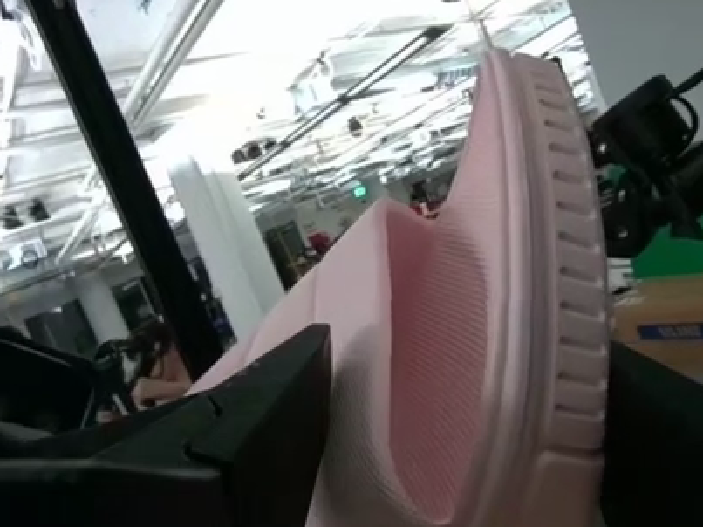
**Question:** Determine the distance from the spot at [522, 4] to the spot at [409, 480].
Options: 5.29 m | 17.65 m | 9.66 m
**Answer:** 5.29 m

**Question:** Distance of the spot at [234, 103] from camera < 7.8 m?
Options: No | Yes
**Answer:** Yes

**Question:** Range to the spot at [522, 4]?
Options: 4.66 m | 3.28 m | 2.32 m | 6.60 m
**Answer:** 4.66 m

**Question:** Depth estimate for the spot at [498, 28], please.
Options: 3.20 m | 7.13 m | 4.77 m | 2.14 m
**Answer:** 4.77 m

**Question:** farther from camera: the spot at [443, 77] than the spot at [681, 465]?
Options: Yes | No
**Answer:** Yes

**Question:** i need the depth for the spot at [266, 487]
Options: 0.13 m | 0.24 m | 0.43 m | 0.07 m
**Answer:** 0.07 m

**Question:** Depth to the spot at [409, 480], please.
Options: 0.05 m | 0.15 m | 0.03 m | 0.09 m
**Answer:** 0.09 m

